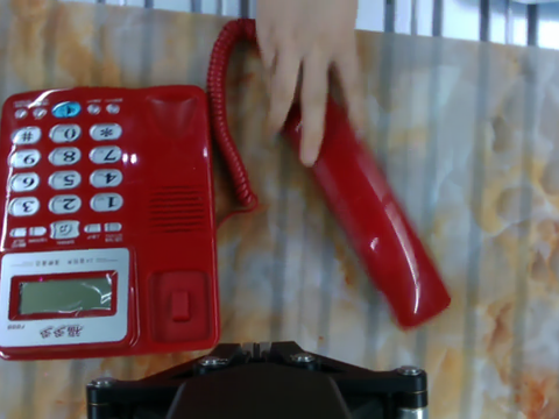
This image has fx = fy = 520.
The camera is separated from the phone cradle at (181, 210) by 39.5 cm.
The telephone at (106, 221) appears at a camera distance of 38.7 cm.
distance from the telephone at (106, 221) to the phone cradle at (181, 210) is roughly 5.5 cm
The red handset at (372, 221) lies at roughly 40.4 cm from the camera.
